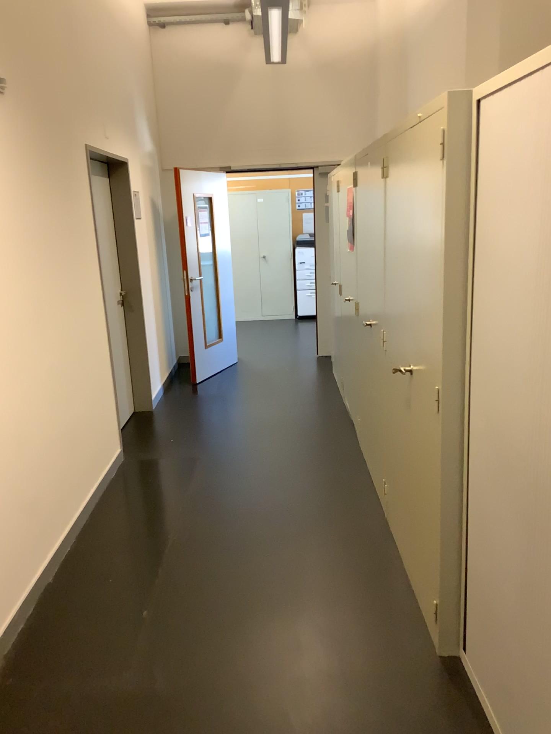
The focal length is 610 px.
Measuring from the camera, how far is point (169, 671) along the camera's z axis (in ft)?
7.17

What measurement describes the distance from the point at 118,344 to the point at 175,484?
1.24 meters

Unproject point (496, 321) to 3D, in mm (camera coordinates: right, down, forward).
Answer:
(585, -100, 1601)

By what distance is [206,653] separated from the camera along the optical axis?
89.0 inches

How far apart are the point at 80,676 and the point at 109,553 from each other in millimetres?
837

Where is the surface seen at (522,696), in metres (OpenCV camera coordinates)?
(0.64, 0.87, 1.57)

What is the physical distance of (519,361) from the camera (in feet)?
4.93

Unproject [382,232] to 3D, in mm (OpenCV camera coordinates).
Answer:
(506, -597, 2865)

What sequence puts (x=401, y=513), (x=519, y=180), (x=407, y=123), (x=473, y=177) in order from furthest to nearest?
1. (x=401, y=513)
2. (x=407, y=123)
3. (x=473, y=177)
4. (x=519, y=180)

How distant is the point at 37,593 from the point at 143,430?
83.4 inches

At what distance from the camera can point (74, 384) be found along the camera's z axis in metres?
3.20

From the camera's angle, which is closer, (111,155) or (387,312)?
(387,312)

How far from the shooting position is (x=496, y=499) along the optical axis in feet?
5.51

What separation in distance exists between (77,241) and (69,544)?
160 cm

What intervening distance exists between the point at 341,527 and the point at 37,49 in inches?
109

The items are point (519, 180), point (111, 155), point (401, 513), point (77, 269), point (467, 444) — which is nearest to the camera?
point (519, 180)

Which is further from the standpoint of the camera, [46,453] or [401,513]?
[46,453]

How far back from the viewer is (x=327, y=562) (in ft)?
9.25

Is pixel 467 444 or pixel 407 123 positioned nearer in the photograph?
pixel 467 444

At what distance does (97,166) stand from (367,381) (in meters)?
2.37

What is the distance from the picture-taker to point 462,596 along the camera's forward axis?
2.11 metres

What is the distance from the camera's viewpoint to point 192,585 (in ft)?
8.85

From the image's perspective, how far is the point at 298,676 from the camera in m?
2.13
